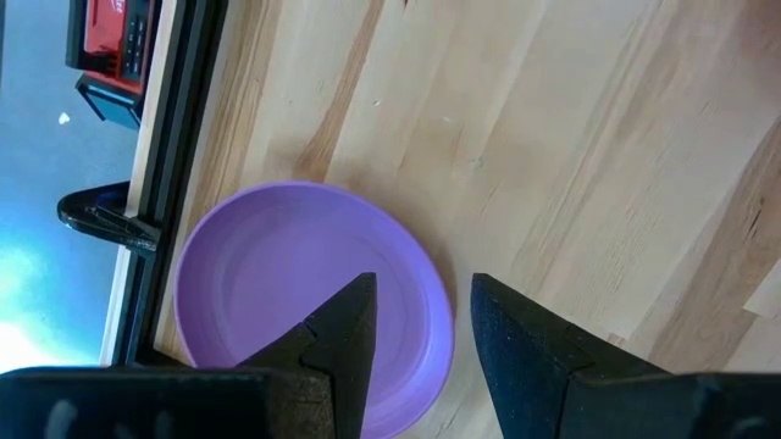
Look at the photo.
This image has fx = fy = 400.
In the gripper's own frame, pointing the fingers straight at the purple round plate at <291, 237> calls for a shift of 3 inches left and 2 inches down.
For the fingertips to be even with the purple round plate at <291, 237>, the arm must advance 6 inches.
